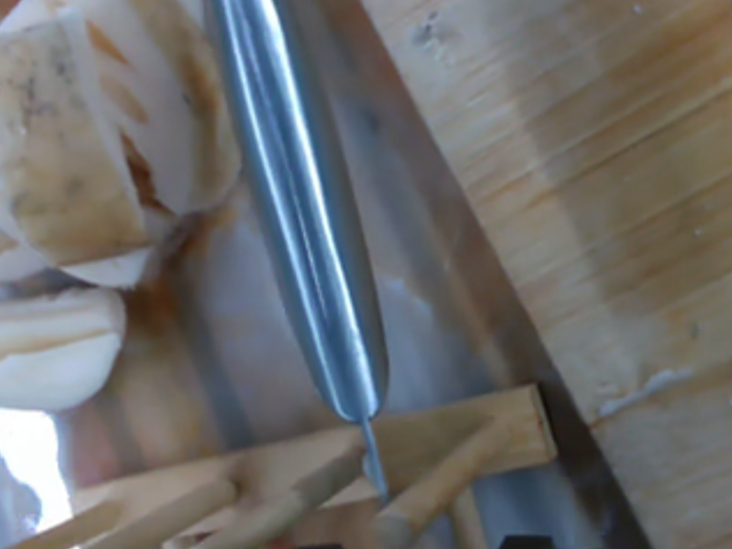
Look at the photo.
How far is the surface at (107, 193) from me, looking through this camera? 11.3 in from the camera.
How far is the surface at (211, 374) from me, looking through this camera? 13.4 in from the camera.
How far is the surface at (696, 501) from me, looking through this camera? 10.6 in from the camera.
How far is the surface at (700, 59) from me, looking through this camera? 10.4 in from the camera.
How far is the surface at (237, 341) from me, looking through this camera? 13.2 in from the camera.
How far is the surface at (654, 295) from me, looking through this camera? 10.6 in from the camera.
